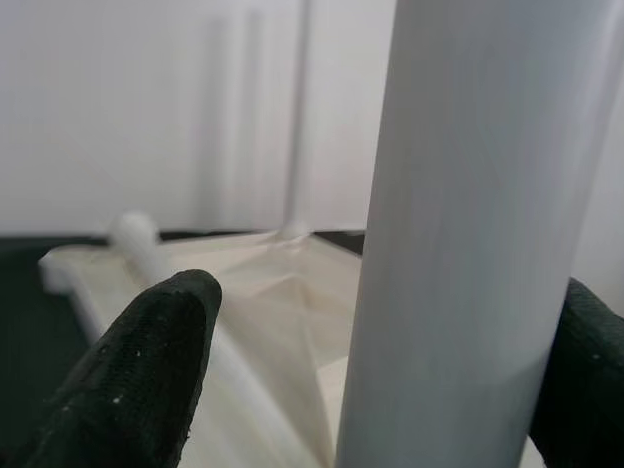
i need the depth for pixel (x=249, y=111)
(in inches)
Estimated at 28.0 in.
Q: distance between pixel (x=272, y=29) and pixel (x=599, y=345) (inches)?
It comes to 28.1 in.
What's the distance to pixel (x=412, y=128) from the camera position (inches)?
The camera is 2.7 in from pixel (x=412, y=128).
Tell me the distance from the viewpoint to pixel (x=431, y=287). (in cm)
About 6.8 cm.
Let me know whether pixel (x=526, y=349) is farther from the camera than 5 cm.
Yes.
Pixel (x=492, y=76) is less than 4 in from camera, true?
Yes.
